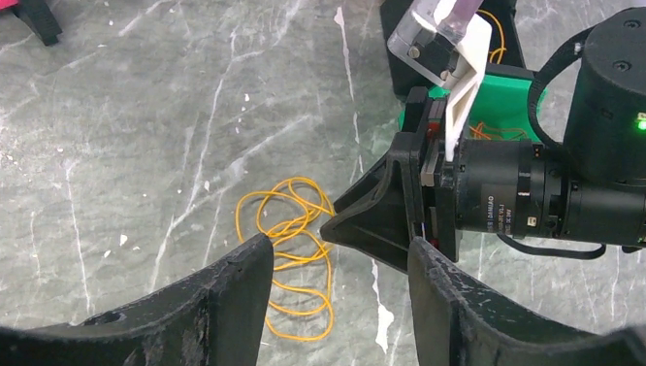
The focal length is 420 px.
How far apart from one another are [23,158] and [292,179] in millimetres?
180

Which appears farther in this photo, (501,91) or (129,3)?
(501,91)

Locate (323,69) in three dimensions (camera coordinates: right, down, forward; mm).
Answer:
(1, -105, 392)

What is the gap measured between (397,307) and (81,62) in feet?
1.01

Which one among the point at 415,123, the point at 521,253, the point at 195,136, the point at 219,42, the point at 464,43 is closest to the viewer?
the point at 464,43

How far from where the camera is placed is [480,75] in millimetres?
194

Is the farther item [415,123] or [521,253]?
[521,253]

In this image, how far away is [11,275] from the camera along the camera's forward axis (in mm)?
263

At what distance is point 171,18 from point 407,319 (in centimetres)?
31.9

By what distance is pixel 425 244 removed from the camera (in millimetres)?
129

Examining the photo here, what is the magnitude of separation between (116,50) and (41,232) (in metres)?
0.14

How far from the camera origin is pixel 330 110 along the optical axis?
38.5 centimetres

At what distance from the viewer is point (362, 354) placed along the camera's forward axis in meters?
0.34

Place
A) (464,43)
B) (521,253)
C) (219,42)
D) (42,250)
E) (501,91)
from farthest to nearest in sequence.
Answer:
1. (521,253)
2. (501,91)
3. (219,42)
4. (42,250)
5. (464,43)

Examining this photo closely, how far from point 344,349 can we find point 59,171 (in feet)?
0.79

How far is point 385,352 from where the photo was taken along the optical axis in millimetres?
346

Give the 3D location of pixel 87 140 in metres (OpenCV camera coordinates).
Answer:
(-0.160, -0.029, 0.299)

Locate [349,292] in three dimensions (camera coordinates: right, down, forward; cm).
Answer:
(2.3, 9.1, 34.7)

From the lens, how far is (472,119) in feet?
1.42

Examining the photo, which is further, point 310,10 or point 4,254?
point 310,10

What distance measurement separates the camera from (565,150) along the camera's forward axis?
0.646ft

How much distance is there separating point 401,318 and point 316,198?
128mm

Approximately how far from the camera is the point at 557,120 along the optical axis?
521 mm
